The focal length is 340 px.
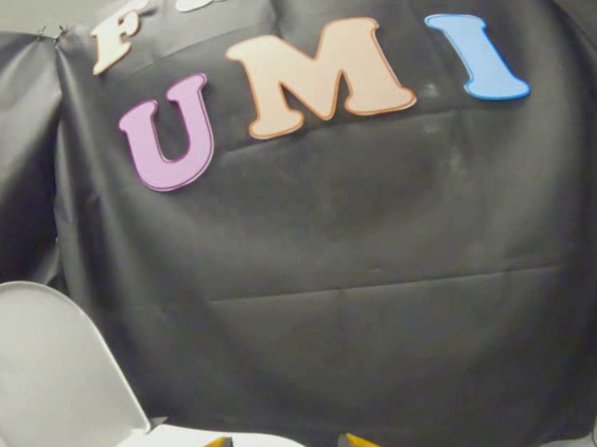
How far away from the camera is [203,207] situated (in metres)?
0.76

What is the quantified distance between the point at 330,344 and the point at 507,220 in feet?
1.48

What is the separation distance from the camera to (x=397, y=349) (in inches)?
23.61

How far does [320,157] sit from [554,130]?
0.50 meters

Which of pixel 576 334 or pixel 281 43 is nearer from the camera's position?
pixel 576 334

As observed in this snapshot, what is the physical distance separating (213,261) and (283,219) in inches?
7.41

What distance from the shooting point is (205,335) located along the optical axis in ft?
2.39

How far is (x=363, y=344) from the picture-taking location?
62.1cm

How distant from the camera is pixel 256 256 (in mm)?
706

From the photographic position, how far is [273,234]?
2.321 ft

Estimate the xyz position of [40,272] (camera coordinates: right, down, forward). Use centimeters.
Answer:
(-74.1, 11.9, 76.9)

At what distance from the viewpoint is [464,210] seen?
589 mm

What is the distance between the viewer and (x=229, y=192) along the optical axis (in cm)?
74.6

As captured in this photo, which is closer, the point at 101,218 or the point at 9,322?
the point at 9,322

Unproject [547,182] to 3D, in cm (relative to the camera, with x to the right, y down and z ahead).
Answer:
(47.8, -12.1, 52.9)

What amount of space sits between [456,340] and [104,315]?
87.8 centimetres

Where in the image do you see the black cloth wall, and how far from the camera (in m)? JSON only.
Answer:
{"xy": [365, 302], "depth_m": 0.629}
